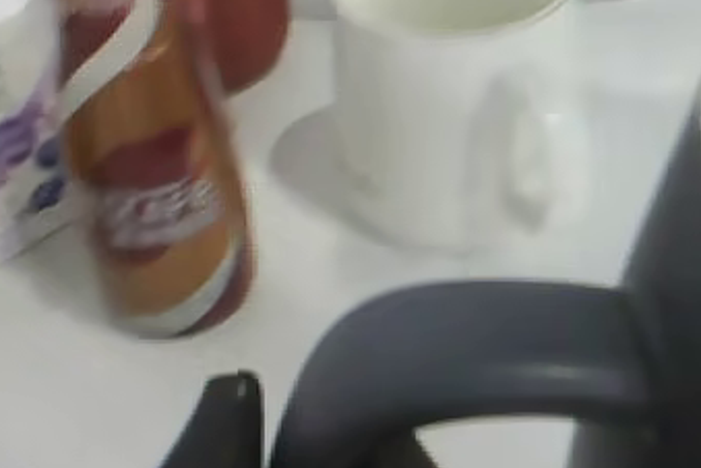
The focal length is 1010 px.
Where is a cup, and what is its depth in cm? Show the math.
Location: (462, 135)
Edges: (336, 98), (573, 77)
Size in pixels = √((573 − 336)² + (98 − 77)²) = 238 px
Real size ≈ 8.0 cm
Depth = focal length × real size ÷ size in pixels = 1010 × 8.0 ÷ 238 = 33.9 cm
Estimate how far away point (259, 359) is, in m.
0.335
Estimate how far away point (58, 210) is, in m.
0.398
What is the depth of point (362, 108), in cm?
34.8
